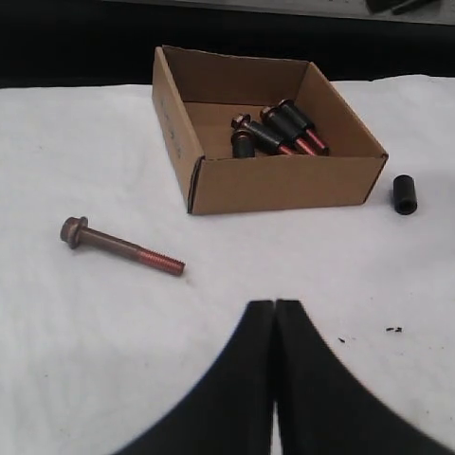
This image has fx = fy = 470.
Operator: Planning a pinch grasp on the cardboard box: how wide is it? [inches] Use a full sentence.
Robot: Side to side, the width of the cardboard box is about 6.5 inches.
